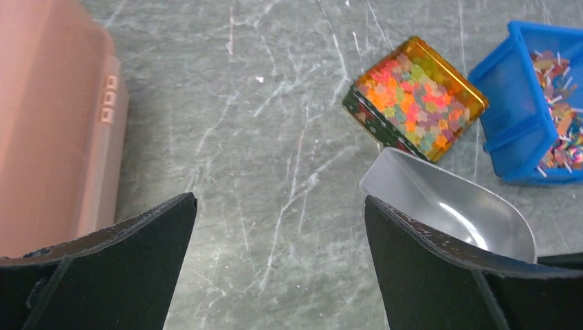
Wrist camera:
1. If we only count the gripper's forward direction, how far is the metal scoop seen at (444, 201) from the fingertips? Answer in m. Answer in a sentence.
For the fingertips to be even with the metal scoop seen at (444, 201), the arm must advance 0.062 m.
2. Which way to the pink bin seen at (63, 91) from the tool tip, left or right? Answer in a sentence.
The pink bin seen at (63, 91) is positioned to the gripper's left.
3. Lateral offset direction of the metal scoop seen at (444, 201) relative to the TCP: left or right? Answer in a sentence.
The metal scoop seen at (444, 201) lies to the gripper's right.
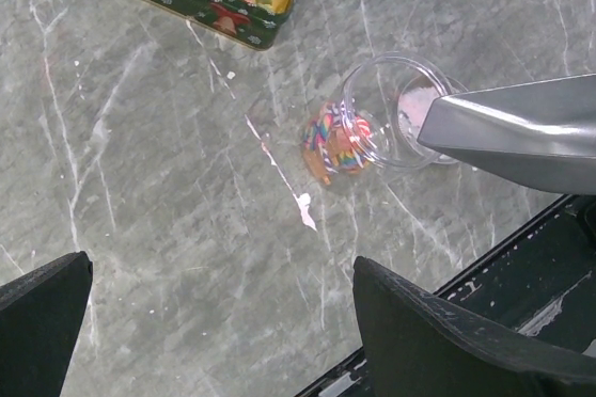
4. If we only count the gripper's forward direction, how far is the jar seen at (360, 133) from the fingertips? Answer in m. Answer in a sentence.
For the fingertips to be even with the jar seen at (360, 133), the arm must advance 0.220 m.
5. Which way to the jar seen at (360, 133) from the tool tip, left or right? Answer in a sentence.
The jar seen at (360, 133) is positioned to the gripper's right.
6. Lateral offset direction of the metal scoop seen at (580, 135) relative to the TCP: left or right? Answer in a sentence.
The metal scoop seen at (580, 135) lies to the gripper's right.
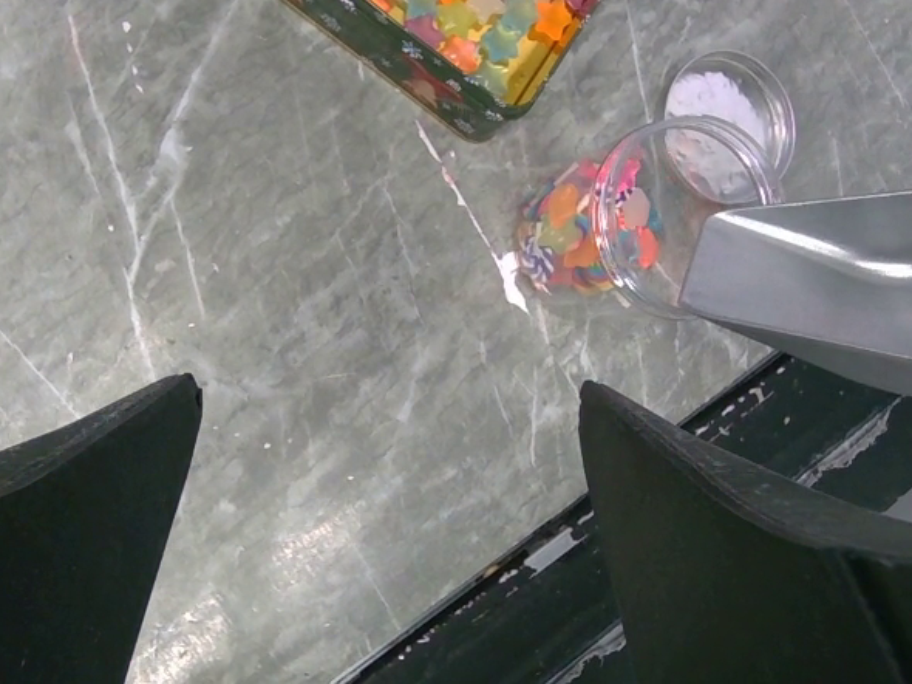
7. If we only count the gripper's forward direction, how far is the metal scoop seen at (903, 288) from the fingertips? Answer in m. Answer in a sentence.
For the fingertips to be even with the metal scoop seen at (903, 288), the arm must advance 0.081 m.
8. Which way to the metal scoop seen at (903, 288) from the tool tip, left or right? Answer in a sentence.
The metal scoop seen at (903, 288) is positioned to the gripper's right.
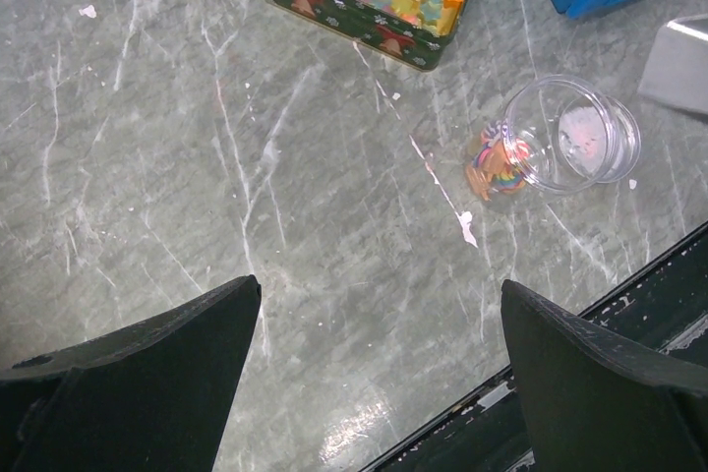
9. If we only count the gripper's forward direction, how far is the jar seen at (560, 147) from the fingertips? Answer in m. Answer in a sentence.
For the fingertips to be even with the jar seen at (560, 147), the arm must advance 0.242 m.
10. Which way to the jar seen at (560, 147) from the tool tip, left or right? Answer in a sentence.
The jar seen at (560, 147) is positioned to the gripper's right.
